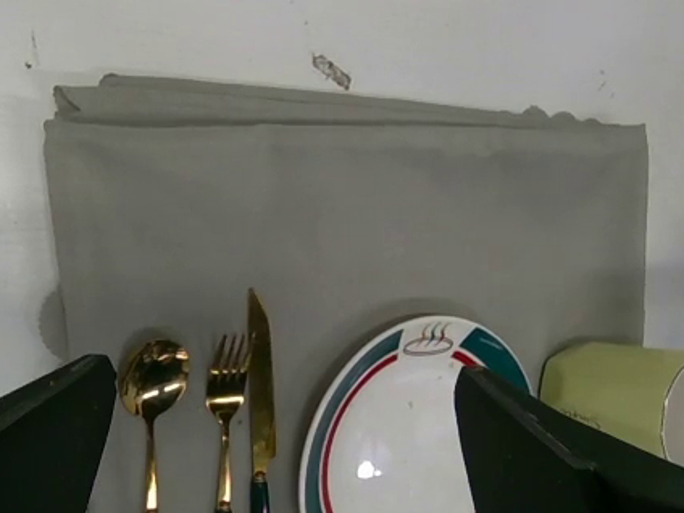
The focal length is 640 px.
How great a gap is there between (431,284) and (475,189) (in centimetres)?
7.6

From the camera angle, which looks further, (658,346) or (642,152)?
(658,346)

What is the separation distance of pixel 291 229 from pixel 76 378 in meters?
0.27

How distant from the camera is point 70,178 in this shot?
320mm

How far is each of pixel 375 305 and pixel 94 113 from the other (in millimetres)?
206

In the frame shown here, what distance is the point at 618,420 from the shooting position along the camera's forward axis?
433 millimetres

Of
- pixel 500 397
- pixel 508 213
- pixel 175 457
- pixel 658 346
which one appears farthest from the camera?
pixel 658 346

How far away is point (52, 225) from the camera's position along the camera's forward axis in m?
0.32

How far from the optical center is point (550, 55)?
0.51m

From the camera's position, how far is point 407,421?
430 millimetres

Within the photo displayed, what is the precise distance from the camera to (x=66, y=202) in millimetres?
320

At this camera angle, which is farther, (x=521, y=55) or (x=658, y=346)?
(x=658, y=346)

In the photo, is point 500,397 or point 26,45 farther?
point 26,45

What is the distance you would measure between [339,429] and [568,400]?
7.33 inches

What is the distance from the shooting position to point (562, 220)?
50.6 centimetres

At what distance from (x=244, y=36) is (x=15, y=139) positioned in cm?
14.3

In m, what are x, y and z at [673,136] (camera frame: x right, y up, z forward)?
(0.297, 0.107, 0.592)

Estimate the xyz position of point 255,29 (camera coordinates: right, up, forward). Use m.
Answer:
(-0.051, 0.133, 0.382)

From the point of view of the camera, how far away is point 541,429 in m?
0.10

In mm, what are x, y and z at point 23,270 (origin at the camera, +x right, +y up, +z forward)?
(-162, -7, 313)

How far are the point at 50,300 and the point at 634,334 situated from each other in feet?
1.53

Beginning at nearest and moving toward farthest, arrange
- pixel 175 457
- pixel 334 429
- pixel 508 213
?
pixel 175 457, pixel 334 429, pixel 508 213

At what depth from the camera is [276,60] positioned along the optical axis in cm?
38.9
